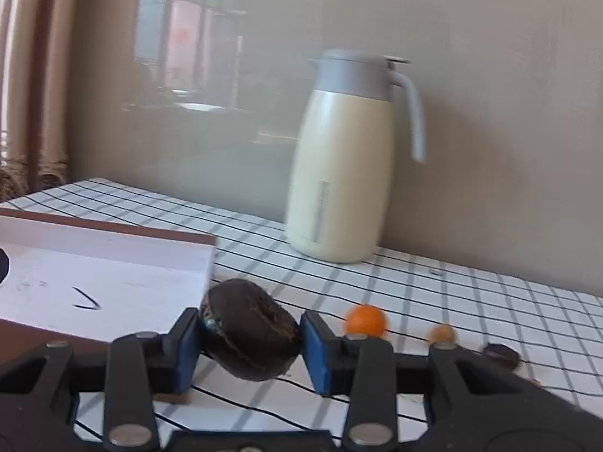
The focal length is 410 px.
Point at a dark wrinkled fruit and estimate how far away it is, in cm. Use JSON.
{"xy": [248, 333], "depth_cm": 12.6}
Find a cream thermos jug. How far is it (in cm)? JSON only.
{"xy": [342, 163], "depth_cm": 49.7}
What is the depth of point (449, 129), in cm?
55.4
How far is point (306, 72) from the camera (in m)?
0.622
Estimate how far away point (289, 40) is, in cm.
61.9
